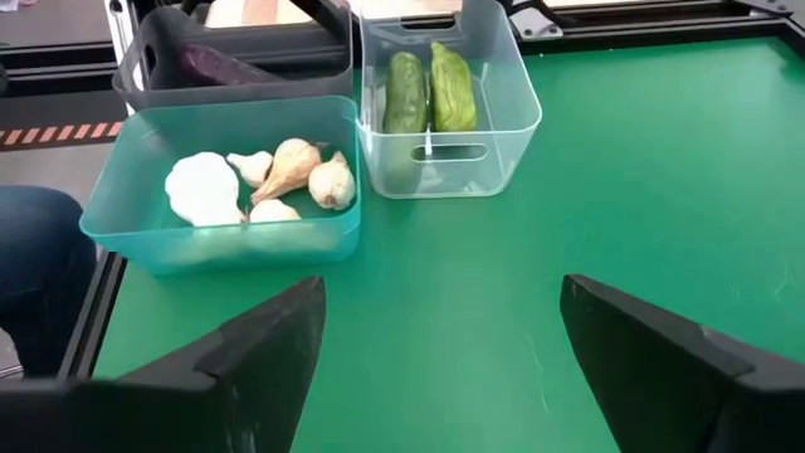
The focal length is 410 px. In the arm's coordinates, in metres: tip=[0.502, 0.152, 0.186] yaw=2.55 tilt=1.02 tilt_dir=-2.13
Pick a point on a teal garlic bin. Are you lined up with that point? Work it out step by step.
Teal garlic bin: at (222, 189)
Where the gripper would land, going straight down: (431, 438)
Error right in the image: about -0.162 m
Error up in the image: about 0.172 m
Image right, in the arm's axes = (cos(yaw), sin(yaw)) = (cos(2.55), sin(2.55)) = (-0.830, 0.558)
Image up, in the arm's axes = (-sin(yaw), cos(yaw)) = (-0.558, -0.830)
Move = error right * image right + error up * image up = -0.162 * (-0.830, 0.558) + 0.172 * (-0.558, -0.830) = (0.038, -0.233) m
Target = tip + move = (0.502, 0.152) + (0.038, -0.233) = (0.540, -0.081) m
Length of the move = sqrt(0.038^2 + (-0.233)^2) = 0.236 m
Lined up (within 0.02 m)? 0.236 >= 0.02, so no
